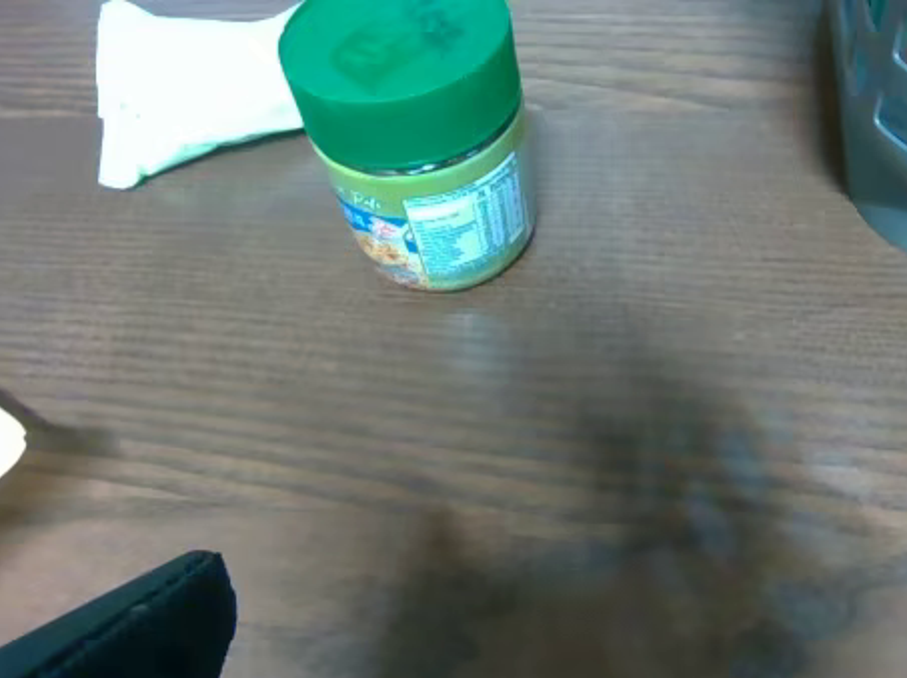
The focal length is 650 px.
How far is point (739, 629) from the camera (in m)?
0.17
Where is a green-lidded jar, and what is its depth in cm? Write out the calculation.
Position in the image: (401, 67)
Endpoints: (317, 151), (522, 130)
Size in the image = √((522 − 317)² + (151 − 130)²) = 206 px
Physical size ≈ 6.1 cm
Depth = focal length × physical size ÷ size in the image = 650 × 6.1 ÷ 206 = 19.2 cm
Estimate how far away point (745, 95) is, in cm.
28.1
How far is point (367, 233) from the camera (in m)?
0.21
